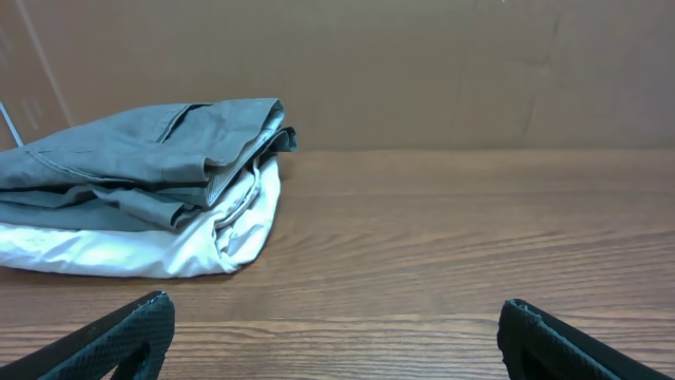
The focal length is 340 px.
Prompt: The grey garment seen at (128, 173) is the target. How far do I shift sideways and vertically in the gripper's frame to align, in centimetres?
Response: left: 18.5 centimeters, then down: 4.6 centimeters

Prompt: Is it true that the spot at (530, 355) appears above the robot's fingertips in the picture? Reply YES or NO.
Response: NO

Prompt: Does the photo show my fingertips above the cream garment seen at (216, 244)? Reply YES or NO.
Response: NO

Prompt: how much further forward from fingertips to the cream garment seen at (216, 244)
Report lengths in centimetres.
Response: 21.1 centimeters

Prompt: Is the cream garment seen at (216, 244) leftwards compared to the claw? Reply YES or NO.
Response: YES

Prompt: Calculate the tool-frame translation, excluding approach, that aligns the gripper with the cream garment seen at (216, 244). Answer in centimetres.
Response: left: 12.1 centimeters, then down: 12.5 centimeters

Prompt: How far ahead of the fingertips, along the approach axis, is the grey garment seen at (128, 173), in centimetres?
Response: 20.4 centimeters

